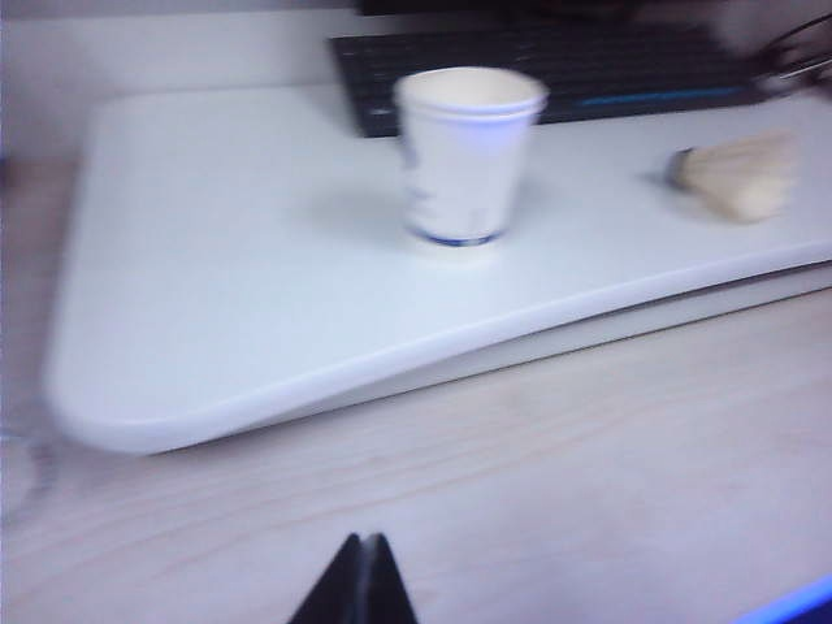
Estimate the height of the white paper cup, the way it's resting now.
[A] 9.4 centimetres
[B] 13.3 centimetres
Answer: [A]
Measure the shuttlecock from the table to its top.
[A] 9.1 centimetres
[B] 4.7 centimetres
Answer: [B]
